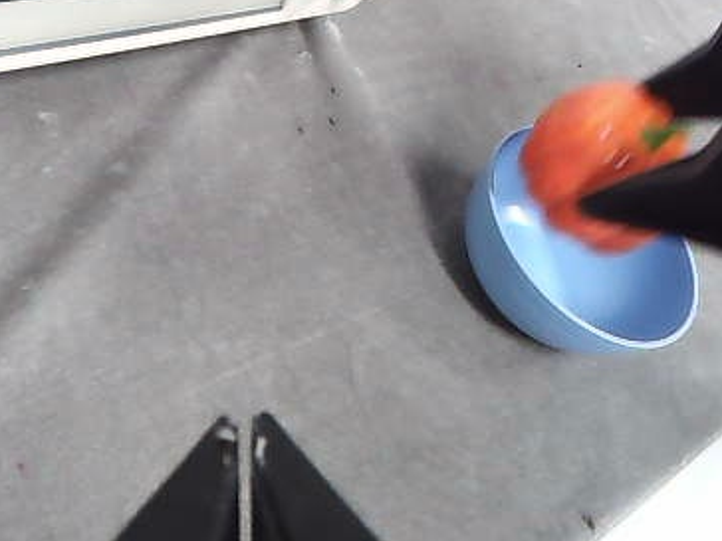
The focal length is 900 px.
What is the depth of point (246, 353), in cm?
41.0
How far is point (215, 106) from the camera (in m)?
0.480
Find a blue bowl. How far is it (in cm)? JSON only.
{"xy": [635, 300], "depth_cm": 49.6}
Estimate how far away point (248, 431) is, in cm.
11.0
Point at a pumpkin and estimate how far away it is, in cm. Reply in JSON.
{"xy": [603, 131], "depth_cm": 41.1}
